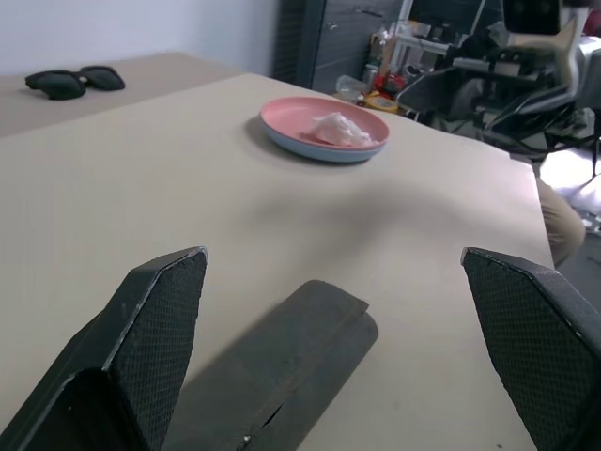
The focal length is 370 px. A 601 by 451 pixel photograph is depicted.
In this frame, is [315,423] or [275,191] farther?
[275,191]

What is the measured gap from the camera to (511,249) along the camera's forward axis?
40.4cm

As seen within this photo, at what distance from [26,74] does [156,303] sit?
0.731 m

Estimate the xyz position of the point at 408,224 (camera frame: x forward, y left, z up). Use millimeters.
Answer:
(410, -117, 3)

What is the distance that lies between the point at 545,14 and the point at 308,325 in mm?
268

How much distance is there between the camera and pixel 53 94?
0.526 meters

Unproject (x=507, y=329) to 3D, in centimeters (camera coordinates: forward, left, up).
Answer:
(8.1, -4.5, -2.2)

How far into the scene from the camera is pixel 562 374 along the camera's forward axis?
0.063 metres

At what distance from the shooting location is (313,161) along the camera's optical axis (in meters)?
0.501

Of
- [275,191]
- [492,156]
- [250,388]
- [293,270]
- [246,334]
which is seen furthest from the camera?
[492,156]

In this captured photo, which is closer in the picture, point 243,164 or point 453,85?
point 453,85

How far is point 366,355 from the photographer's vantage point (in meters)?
0.255

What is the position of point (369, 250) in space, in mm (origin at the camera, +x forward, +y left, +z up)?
(357, -64, -23)

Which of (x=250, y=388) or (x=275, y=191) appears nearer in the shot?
(x=250, y=388)

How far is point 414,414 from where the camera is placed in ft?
0.735

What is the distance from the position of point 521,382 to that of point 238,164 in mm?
413

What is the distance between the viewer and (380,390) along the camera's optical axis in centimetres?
23.4

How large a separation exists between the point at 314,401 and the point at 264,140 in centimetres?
39.8

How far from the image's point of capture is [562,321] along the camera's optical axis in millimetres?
64

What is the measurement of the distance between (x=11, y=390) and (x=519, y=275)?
240 mm

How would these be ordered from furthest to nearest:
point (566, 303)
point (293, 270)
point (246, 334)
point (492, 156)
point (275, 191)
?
point (492, 156) > point (275, 191) > point (293, 270) > point (246, 334) > point (566, 303)

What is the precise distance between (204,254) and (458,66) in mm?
268

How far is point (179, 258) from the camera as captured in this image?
0.086 metres
